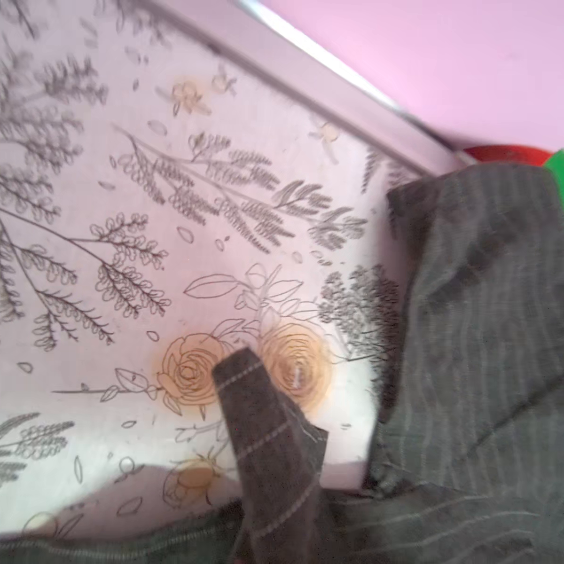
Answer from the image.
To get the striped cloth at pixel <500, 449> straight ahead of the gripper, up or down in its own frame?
Go down.
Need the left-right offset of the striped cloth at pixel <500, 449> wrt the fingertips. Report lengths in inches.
4.8 inches right or so.
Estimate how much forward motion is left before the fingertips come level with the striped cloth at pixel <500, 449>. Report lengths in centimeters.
Approximately 6.0 centimeters.
